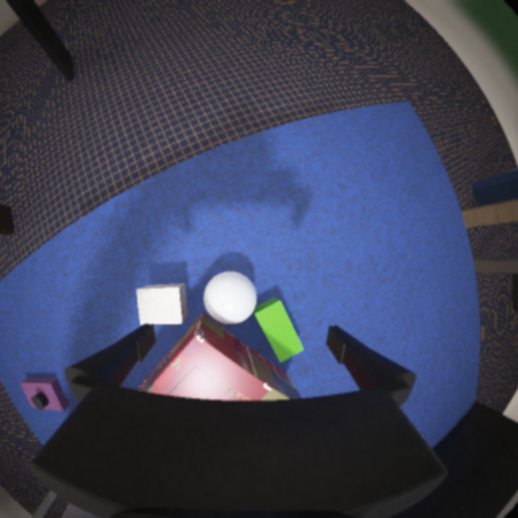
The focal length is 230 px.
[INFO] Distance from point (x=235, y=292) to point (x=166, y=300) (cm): 7
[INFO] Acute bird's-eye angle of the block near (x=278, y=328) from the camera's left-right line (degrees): 63
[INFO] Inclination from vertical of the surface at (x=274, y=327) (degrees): 90
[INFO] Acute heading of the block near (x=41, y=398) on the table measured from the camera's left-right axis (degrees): 13
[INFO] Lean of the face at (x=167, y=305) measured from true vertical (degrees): 90
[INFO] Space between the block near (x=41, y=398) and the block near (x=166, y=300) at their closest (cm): 22
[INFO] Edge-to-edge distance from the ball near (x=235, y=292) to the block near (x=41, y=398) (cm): 29
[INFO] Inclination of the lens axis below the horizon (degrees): 80
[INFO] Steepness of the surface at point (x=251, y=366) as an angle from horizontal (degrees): 89
